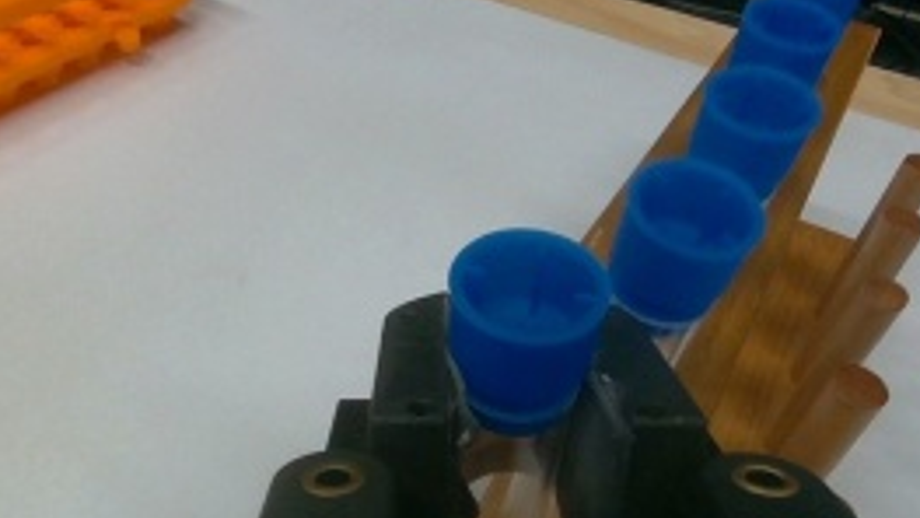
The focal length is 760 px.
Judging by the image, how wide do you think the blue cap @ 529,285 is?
0.6 in
